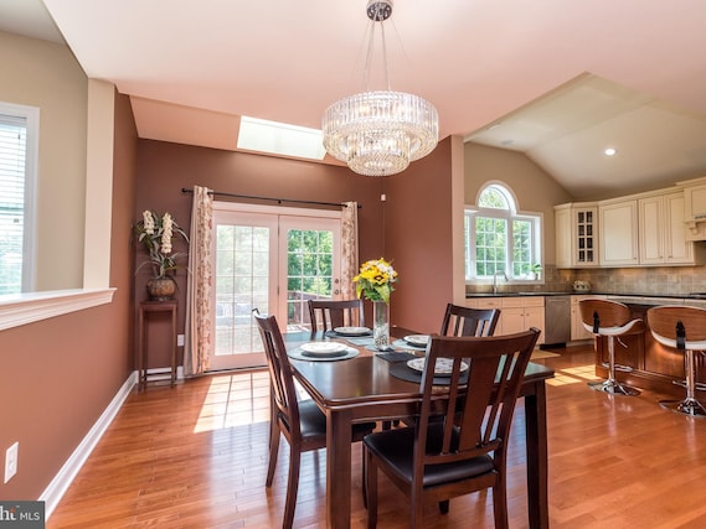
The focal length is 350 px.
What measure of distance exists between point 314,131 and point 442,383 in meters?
3.83

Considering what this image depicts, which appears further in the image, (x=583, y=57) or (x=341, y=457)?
(x=583, y=57)

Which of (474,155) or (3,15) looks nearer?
(3,15)

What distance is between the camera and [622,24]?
198cm

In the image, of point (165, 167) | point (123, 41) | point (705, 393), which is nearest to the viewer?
point (123, 41)

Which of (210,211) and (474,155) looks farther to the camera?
(474,155)

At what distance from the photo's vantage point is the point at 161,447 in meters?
2.39

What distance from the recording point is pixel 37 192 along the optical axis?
8.88ft

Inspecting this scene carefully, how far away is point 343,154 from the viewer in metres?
2.28

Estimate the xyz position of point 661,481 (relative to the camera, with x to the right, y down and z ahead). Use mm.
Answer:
(1753, 1231, 1984)

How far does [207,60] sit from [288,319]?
294 centimetres

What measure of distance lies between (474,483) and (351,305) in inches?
68.2

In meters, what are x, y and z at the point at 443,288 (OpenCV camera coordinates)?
(0.97, 0.25, 3.75)

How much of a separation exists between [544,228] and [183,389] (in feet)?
19.0

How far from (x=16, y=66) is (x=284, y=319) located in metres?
3.29

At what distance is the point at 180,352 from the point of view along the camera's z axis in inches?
158

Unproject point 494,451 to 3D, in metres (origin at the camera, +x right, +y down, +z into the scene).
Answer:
(0.58, 0.76, 1.44)

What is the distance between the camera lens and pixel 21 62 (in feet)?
9.02

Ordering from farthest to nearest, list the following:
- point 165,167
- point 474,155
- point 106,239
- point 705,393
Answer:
point 474,155
point 165,167
point 705,393
point 106,239

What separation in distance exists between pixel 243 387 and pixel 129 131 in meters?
2.72

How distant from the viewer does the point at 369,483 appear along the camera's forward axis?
5.16 feet

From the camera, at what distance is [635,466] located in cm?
214

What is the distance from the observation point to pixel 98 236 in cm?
259
